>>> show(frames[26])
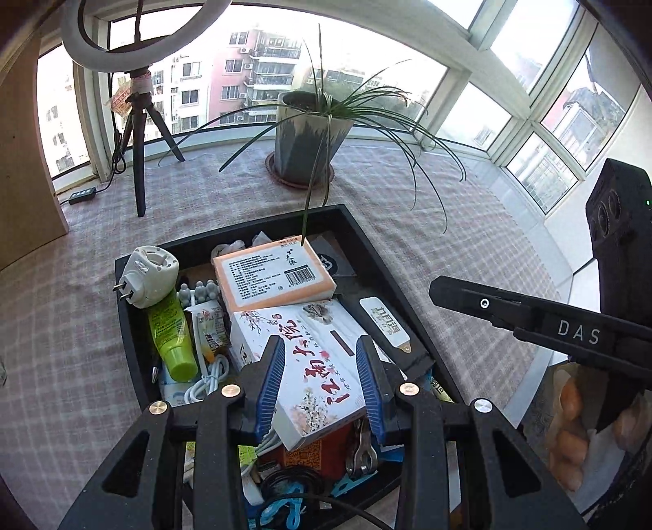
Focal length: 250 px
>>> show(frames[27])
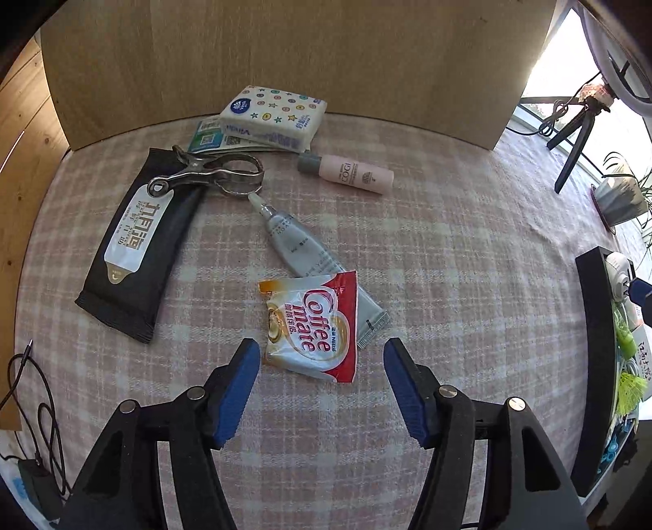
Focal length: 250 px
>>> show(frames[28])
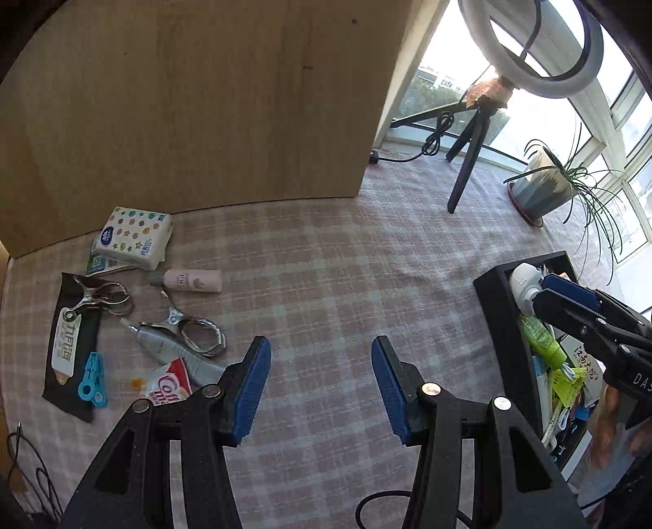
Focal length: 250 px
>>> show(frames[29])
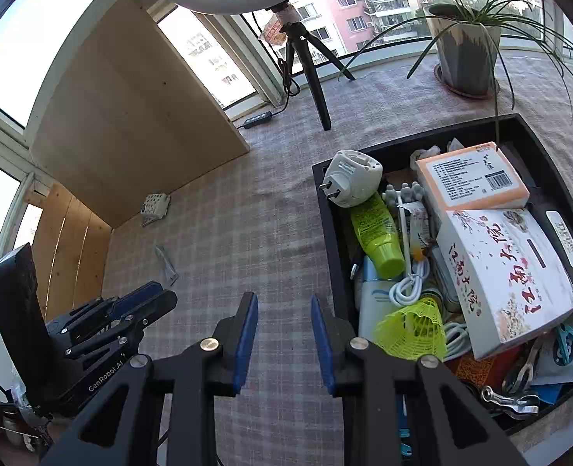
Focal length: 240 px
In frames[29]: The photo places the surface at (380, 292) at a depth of twenty centimetres.
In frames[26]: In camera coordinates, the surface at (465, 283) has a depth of thirteen centimetres.
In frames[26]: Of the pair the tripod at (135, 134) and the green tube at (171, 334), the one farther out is the tripod.
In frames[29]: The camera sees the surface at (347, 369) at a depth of seven centimetres.
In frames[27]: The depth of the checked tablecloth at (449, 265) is seventeen centimetres.
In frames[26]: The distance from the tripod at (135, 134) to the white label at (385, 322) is forty-one centimetres.
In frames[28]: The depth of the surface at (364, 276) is twenty-five centimetres.
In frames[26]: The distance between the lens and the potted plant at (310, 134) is thirty-two centimetres.
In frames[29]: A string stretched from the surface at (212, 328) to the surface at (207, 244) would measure fourteen centimetres.
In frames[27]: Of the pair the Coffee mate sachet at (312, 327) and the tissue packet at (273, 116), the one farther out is the tissue packet.
